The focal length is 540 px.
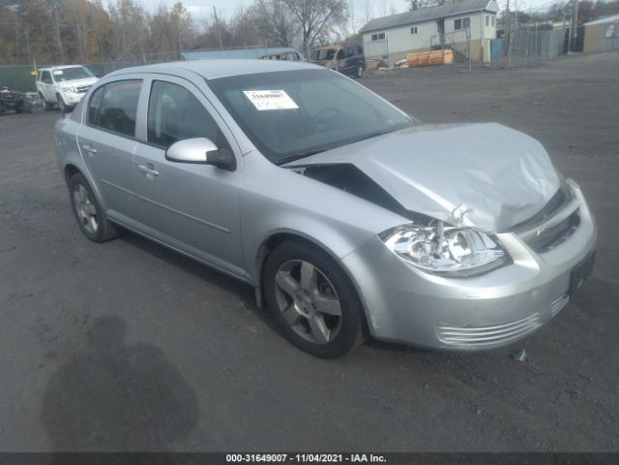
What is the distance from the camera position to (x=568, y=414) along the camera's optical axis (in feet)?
8.62

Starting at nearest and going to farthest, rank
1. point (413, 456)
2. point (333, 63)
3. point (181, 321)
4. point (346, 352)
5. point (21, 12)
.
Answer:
point (413, 456)
point (346, 352)
point (181, 321)
point (333, 63)
point (21, 12)

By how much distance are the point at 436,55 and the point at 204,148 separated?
41333mm

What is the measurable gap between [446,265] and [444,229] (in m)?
0.19

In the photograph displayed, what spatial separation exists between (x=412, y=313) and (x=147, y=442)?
1.45 meters

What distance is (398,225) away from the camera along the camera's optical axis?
2.70 meters

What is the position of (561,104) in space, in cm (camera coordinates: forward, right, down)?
(1303, 608, -309)

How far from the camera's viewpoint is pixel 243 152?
3.39m

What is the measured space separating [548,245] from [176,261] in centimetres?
317

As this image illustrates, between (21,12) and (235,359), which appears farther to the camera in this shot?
(21,12)

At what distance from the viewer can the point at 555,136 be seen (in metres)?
9.17

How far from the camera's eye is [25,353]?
3.54m

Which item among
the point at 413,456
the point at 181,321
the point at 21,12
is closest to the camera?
the point at 413,456

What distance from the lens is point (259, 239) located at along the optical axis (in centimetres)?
329

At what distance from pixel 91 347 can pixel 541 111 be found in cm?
1122

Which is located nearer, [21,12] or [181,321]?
[181,321]

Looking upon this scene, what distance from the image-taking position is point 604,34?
4731 centimetres

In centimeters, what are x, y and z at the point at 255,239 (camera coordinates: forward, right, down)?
(331, -33, 4)

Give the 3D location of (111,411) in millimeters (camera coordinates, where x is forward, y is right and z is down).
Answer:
(2896, -1061, 957)

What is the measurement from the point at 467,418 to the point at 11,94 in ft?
89.7

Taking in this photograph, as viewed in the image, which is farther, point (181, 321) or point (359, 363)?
point (181, 321)

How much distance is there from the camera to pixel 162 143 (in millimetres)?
4062

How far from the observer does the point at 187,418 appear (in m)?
2.81
